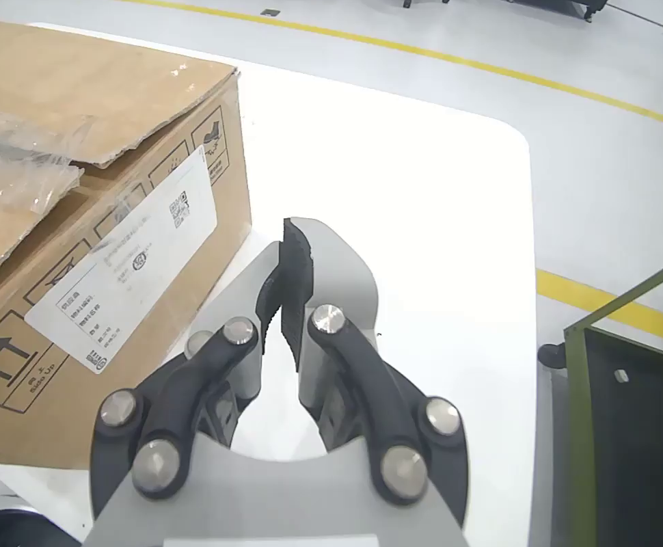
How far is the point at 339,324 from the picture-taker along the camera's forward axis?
8.6cm

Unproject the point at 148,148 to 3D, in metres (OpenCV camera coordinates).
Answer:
(-0.094, -0.063, 0.153)

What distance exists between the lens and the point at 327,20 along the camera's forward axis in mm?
2014

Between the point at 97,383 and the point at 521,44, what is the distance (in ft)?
9.57

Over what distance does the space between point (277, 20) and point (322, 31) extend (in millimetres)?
322

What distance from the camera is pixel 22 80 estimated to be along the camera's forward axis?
0.535 feet

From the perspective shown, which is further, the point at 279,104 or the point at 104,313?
the point at 279,104

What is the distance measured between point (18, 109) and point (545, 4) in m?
3.92

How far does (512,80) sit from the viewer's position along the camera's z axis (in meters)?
1.86

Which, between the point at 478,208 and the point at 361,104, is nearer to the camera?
the point at 478,208

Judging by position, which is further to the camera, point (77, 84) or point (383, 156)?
point (383, 156)

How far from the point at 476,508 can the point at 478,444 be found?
0.04 meters

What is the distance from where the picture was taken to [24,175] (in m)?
0.12

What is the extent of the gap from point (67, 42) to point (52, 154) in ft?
0.46

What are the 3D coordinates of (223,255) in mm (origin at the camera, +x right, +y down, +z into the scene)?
(-97, -15, 283)

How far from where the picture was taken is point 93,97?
0.16 m

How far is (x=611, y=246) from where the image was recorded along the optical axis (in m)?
1.27

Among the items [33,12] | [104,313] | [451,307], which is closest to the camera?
[104,313]

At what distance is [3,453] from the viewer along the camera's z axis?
0.13 metres

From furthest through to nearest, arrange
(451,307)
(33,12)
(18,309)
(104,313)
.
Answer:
(33,12)
(451,307)
(104,313)
(18,309)

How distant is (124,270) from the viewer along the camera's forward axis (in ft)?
0.55

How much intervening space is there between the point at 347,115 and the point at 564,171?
1434mm

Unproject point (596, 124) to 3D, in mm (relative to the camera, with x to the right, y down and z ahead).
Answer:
(1373, -763, 1721)
